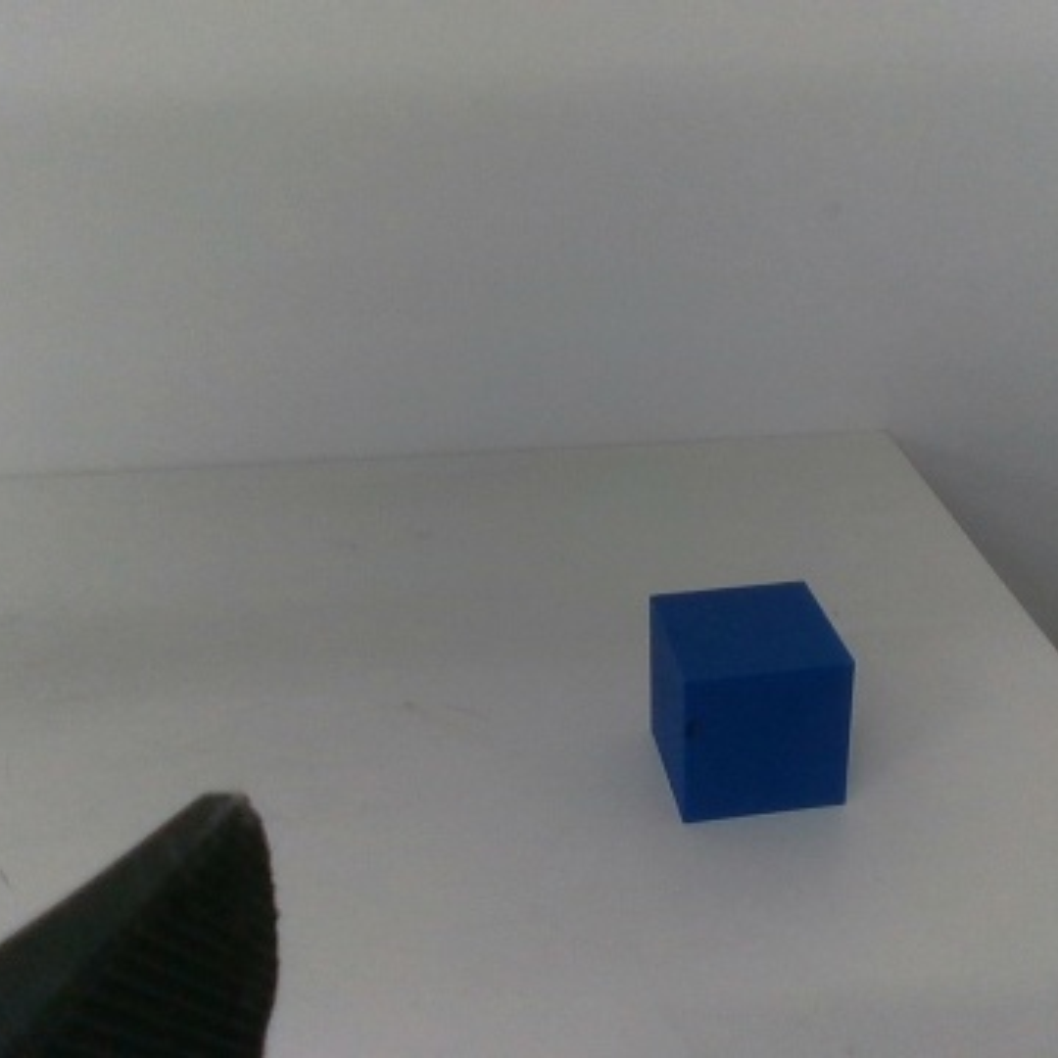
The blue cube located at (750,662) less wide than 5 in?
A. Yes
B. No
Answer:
A
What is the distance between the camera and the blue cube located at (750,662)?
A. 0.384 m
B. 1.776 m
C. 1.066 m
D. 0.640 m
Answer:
A
